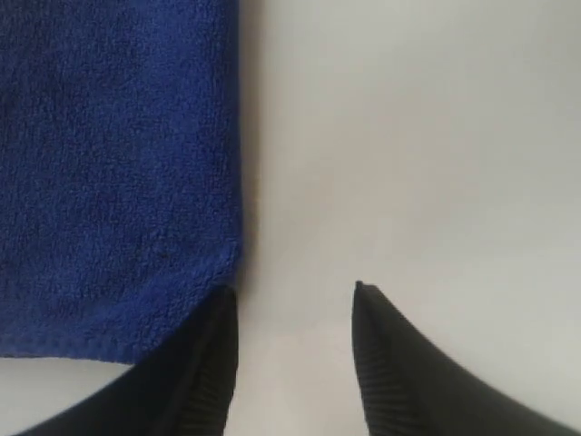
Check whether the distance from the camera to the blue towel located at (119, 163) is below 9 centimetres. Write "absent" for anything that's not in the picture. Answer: No.
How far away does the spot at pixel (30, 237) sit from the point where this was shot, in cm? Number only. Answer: 16
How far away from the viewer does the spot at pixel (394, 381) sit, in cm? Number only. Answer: 8
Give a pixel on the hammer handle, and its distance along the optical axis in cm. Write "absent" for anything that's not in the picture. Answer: absent
